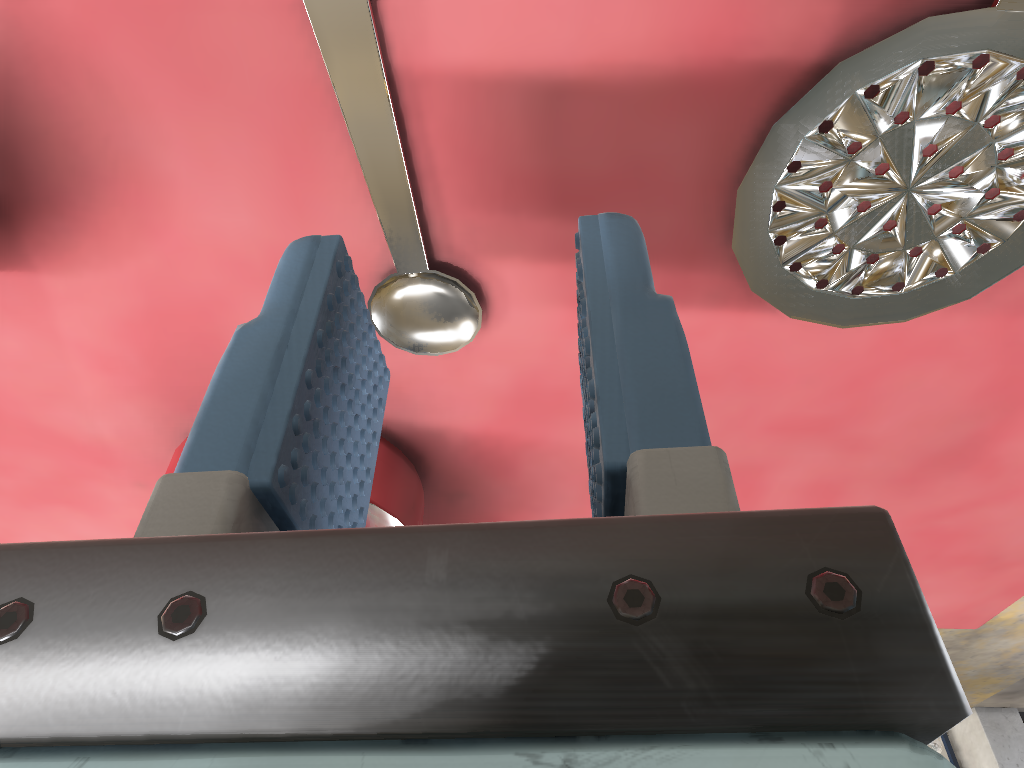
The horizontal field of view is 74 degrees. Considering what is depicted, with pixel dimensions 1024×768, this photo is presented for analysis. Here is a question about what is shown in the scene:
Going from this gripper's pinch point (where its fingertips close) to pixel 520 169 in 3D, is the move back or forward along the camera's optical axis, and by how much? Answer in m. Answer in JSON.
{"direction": "forward", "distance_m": 0.059}

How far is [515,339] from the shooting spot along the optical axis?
239mm

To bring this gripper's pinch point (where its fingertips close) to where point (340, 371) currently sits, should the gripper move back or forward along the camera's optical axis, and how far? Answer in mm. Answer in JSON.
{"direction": "back", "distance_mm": 20}

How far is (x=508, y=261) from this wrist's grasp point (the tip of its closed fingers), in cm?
8.7

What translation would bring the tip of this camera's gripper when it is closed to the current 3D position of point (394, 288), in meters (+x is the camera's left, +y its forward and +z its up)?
(0.031, 0.089, 0.016)

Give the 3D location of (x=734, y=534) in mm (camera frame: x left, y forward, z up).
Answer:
(-22, 65, -15)

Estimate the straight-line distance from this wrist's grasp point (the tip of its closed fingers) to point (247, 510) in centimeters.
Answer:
6.2

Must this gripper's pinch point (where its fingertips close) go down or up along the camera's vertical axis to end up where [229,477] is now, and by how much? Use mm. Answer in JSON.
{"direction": "down", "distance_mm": 27}

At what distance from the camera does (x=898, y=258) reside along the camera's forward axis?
0.684 feet

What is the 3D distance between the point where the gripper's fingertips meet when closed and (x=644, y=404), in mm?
55

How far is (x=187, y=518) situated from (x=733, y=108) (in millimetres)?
162

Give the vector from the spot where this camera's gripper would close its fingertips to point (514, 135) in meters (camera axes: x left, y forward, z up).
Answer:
(-0.008, 0.052, 0.052)

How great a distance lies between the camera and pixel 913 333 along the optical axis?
235mm

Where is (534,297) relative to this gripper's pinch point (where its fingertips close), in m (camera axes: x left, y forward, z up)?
(-0.015, 0.094, 0.014)

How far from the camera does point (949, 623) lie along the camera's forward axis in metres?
0.418

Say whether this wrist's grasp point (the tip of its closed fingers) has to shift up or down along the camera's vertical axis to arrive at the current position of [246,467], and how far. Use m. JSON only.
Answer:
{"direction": "down", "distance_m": 0.026}

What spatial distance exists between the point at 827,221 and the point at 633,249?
0.123 meters

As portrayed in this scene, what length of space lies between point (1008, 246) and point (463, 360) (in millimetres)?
176

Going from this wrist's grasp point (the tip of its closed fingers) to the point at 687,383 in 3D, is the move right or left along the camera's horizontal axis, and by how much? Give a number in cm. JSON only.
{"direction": "right", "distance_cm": 3.0}

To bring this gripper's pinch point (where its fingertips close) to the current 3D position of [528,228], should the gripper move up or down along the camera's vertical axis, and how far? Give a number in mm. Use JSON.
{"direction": "up", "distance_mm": 32}
